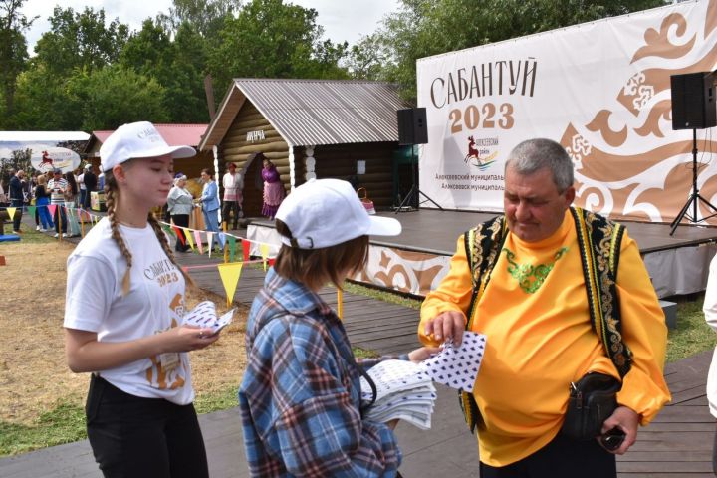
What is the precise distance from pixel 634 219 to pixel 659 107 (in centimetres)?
186

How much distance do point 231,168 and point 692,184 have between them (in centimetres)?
1039

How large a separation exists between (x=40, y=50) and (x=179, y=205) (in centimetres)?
5762

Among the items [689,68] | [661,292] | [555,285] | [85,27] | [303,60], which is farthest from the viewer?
[85,27]

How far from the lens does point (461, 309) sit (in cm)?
227

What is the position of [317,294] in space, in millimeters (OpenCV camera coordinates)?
(-101, 135, 1607)

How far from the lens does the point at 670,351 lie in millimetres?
5801

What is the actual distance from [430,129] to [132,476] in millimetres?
14049

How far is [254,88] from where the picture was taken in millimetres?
17719

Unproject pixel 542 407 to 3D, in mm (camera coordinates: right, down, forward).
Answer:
(566, 520, 2027)

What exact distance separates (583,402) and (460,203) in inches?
514

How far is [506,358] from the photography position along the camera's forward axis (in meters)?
2.06

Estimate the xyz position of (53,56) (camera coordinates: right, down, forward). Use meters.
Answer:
(-28.87, -17.29, 62.28)

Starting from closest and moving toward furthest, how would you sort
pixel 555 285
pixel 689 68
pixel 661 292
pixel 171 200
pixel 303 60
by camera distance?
pixel 555 285 → pixel 661 292 → pixel 689 68 → pixel 171 200 → pixel 303 60

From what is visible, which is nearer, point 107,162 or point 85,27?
point 107,162

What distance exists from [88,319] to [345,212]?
0.95 m

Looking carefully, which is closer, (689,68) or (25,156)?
(689,68)

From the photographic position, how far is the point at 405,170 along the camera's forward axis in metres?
18.2

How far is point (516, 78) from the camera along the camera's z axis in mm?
13070

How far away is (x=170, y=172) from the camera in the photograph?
239cm

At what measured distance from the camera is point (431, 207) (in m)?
15.7

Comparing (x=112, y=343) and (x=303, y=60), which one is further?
(x=303, y=60)

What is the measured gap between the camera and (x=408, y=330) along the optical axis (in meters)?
7.00
